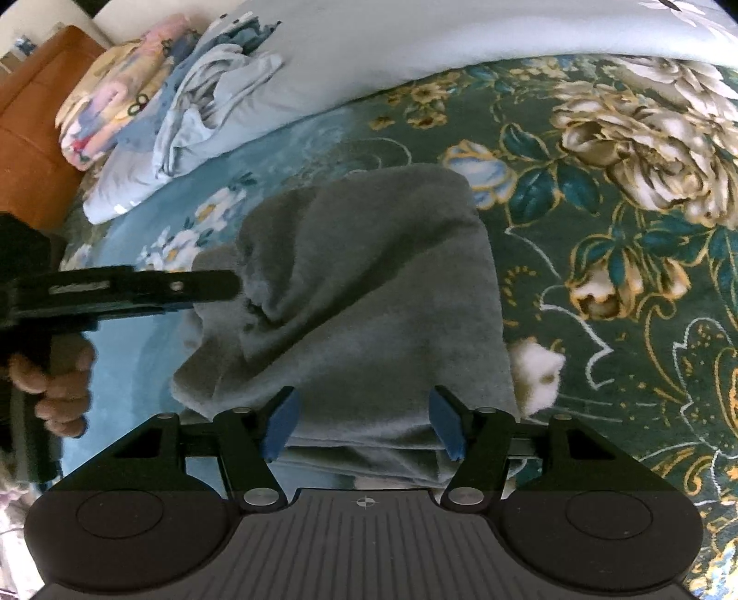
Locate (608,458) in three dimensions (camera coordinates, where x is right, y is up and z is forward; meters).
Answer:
(0.060, -0.035, 0.065)

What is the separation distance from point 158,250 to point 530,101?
1.694ft

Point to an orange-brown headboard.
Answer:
(33, 153)

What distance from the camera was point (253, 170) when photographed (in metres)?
0.401

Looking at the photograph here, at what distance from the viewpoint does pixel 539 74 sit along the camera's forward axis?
0.936 feet

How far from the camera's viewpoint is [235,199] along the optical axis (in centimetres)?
39.4

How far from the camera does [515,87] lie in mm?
289

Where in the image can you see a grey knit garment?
(369,294)

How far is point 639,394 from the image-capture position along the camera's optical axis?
0.164m

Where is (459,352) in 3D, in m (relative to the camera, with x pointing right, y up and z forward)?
(0.045, -0.017, 0.159)

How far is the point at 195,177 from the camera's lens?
465 mm

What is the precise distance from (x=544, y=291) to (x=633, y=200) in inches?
4.77

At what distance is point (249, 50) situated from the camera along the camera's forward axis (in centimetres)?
50.6

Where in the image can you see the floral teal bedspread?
[621, 260]

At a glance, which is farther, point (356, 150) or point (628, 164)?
point (356, 150)

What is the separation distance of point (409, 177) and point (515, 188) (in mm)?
110

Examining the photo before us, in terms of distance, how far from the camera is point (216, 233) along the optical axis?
38.6 cm

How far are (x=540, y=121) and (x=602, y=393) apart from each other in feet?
0.828

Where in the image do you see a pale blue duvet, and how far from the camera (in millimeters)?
[414, 41], 317 millimeters

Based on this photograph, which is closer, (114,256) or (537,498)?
(537,498)

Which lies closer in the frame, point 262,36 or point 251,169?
point 251,169
